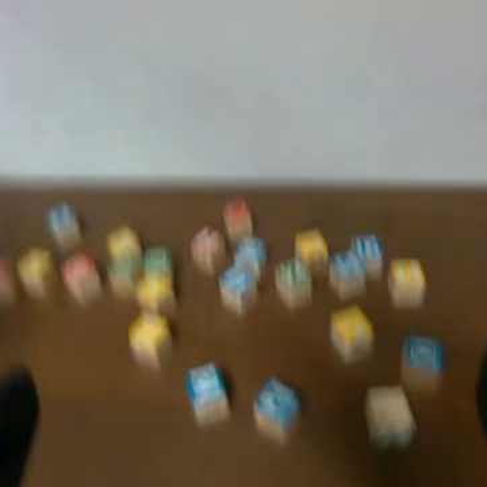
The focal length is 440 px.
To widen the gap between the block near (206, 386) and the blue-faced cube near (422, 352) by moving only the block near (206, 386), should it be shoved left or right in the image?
Left.
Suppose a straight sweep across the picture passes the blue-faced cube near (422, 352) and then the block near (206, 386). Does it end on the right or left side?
Left.
